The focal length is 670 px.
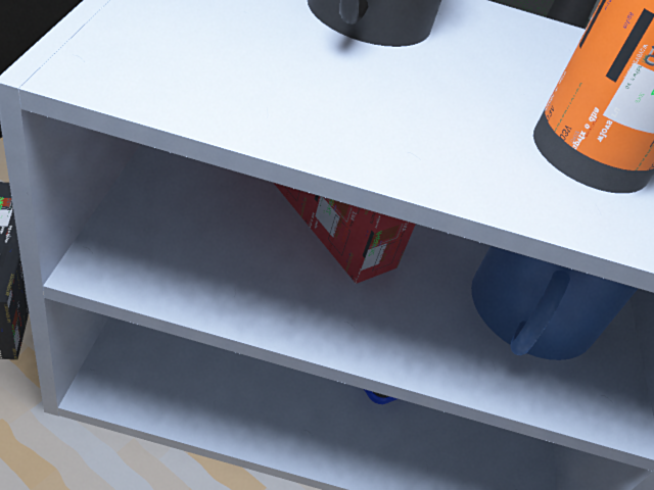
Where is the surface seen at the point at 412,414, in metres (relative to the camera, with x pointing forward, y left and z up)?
(0.533, -0.067, -0.134)

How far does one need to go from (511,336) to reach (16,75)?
0.312 m

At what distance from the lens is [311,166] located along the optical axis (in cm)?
29.8

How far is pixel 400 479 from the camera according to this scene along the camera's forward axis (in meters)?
0.491

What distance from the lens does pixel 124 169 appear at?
466 mm

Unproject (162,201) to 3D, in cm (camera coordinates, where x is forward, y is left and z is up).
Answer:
(45.2, 11.0, 2.9)

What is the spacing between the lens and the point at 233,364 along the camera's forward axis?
20.86 inches

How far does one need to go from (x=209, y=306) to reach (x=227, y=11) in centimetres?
17.0

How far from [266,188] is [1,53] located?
0.382m

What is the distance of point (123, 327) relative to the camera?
0.533 metres

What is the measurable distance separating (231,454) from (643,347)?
0.953ft

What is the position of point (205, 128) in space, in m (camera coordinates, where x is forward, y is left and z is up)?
(0.302, 0.054, 0.052)

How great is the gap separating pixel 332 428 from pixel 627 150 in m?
0.299

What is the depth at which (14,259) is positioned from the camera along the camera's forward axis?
0.484m

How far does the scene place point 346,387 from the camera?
1.764 ft

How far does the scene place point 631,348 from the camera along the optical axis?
0.449 meters

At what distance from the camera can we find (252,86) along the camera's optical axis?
13.13 inches
